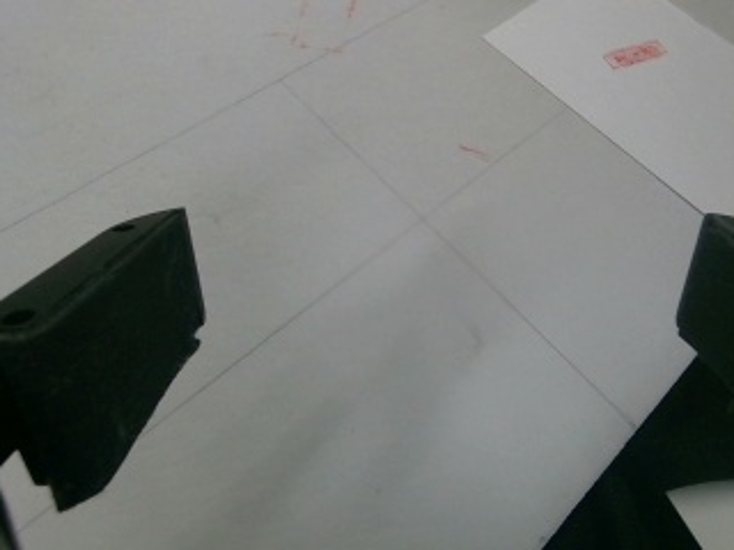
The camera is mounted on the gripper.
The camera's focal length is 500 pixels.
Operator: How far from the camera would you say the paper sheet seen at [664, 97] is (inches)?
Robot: 9
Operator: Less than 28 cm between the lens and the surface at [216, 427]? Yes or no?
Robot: Yes.
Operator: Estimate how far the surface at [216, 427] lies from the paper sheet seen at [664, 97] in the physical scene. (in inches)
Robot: 9
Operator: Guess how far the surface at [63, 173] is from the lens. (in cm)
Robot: 19
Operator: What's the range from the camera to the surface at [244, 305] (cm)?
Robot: 17
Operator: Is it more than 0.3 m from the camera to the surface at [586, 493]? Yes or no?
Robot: No.
